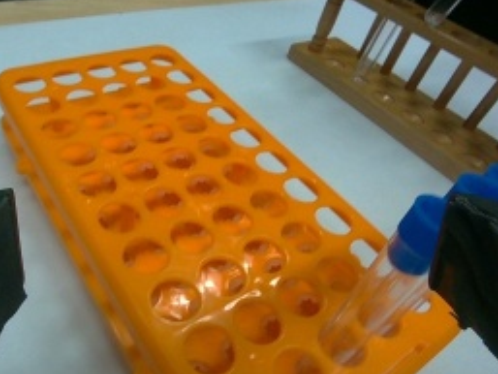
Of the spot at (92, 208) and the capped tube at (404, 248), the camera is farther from the spot at (92, 208).
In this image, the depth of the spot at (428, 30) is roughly 32.8 centimetres.
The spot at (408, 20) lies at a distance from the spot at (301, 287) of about 25.1 centimetres.
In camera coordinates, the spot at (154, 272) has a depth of 16.0 centimetres.
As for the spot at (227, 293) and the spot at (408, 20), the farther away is the spot at (408, 20).
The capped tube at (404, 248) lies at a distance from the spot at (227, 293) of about 6.9 centimetres.
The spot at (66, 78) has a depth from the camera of 26.6 centimetres.
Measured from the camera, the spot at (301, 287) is 17.7 centimetres away.
